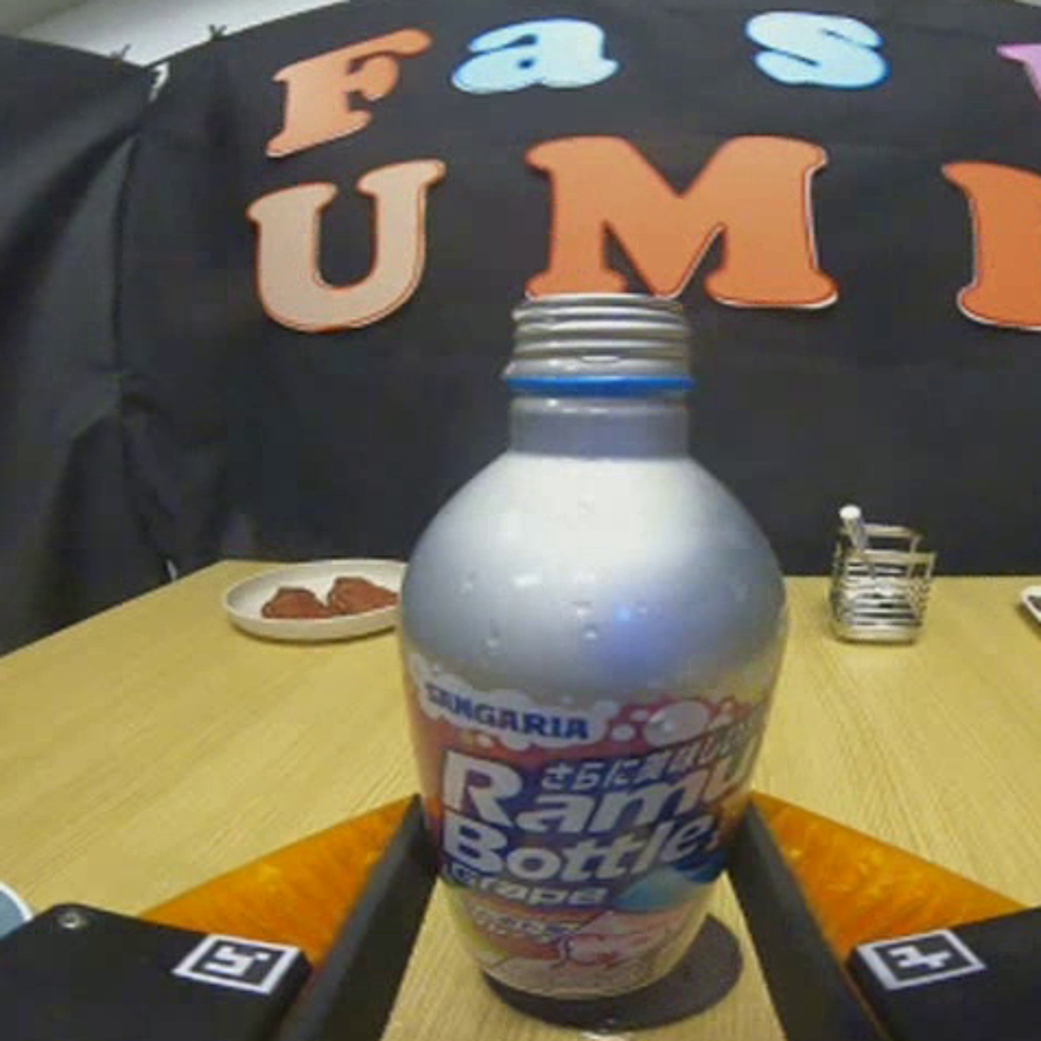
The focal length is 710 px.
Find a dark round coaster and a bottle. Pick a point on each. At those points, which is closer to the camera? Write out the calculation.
Dark round coaster: at (692, 987), depth ≈ 19.5 cm
Bottle: at (595, 582), depth ≈ 9.7 cm
Comparison: 9.7 < 19.5
Answer: bottle
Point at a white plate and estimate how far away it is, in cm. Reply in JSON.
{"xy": [333, 626], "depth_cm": 57.2}
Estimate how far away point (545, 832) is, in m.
0.108
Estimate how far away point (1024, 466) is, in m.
0.688
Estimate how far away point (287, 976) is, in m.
0.070
